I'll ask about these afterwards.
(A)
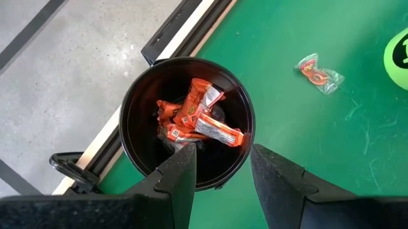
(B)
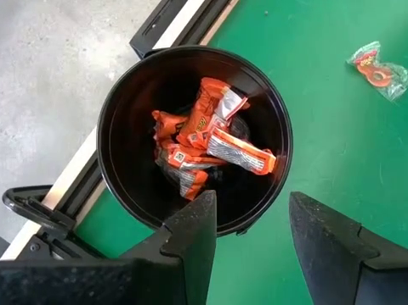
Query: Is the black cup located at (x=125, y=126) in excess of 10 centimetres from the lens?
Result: Yep
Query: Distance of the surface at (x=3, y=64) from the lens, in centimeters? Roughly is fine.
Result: 121
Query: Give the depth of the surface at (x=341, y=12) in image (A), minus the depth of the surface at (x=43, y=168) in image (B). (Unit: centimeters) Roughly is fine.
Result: -82
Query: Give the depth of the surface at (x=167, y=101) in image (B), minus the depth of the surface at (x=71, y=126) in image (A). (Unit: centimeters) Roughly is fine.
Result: -86
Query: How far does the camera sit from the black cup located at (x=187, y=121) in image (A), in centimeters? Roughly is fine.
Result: 28
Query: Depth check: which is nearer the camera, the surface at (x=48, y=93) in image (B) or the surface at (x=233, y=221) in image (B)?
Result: surface at (x=233, y=221) in image (B)
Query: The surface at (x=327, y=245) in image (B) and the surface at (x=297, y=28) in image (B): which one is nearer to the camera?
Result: surface at (x=327, y=245) in image (B)
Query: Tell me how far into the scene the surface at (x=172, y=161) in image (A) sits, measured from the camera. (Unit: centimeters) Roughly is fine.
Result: 8
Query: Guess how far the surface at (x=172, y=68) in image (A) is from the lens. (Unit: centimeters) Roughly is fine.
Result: 24
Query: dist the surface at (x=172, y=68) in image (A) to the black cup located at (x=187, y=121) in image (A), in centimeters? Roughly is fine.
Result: 8
